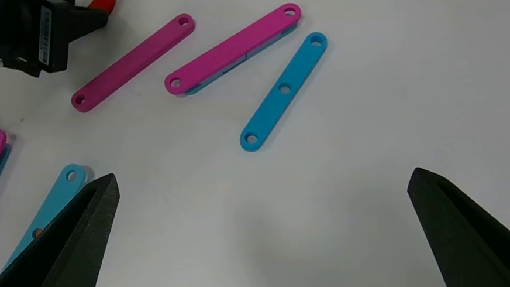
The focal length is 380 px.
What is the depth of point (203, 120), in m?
0.309
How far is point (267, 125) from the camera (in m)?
0.293
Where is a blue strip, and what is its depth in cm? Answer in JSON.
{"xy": [274, 105], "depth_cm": 29.7}
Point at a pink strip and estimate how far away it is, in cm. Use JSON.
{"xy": [116, 76], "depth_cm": 32.1}
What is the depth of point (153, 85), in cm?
32.4
